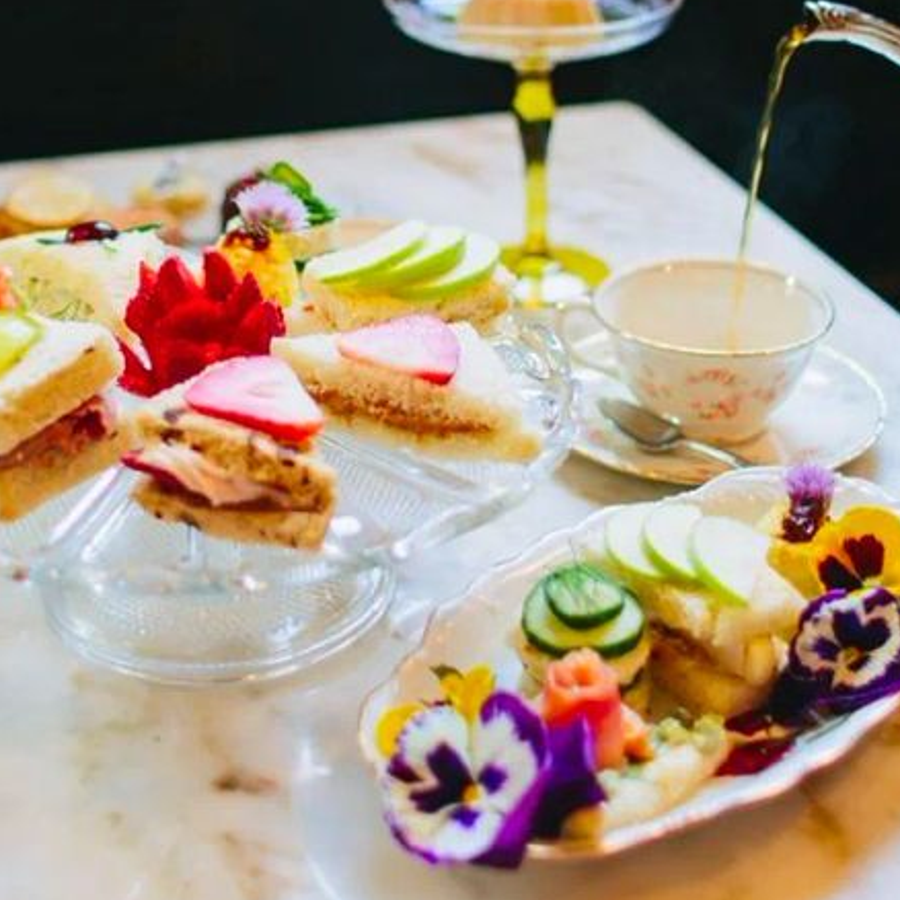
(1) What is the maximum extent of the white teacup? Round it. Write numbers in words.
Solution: eleven centimetres
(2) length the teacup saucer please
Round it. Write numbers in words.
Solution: thirteen centimetres
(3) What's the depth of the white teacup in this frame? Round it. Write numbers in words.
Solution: one hundred fourteen centimetres
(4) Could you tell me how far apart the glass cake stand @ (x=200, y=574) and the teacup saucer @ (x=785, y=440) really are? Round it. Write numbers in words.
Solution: thirty-one centimetres
